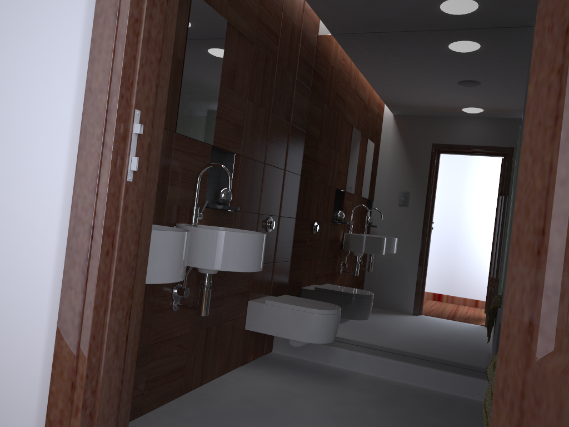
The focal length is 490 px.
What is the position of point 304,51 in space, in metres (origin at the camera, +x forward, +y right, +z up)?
(3.45, 0.14, 1.13)

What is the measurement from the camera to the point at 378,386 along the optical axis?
2.99 m

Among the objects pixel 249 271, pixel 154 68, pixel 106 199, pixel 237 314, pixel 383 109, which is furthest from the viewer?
pixel 383 109

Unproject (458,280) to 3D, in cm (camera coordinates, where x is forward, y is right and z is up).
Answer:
(317, 112, -43)

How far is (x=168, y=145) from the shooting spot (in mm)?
2165

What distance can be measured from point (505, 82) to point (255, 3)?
1.64m

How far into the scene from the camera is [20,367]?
3.38 feet

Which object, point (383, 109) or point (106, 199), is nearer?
point (106, 199)

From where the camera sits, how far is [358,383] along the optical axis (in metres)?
2.99

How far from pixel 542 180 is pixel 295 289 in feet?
10.1

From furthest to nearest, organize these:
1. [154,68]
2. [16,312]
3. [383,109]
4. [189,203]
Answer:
[383,109]
[189,203]
[16,312]
[154,68]

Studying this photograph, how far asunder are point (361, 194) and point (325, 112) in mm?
668

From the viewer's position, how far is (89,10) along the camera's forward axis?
3.31 ft

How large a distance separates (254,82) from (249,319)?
142 centimetres

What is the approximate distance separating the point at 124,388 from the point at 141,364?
119 cm

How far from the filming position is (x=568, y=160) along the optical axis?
541 millimetres

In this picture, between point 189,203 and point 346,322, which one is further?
point 346,322

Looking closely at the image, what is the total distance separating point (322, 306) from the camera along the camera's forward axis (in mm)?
3014

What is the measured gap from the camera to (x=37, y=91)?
1054 mm

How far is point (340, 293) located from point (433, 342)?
69cm

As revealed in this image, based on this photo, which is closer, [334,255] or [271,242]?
[271,242]

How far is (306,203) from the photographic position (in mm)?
3605

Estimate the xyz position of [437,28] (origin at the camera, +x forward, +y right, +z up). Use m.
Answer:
(3.29, 1.02, 1.24)
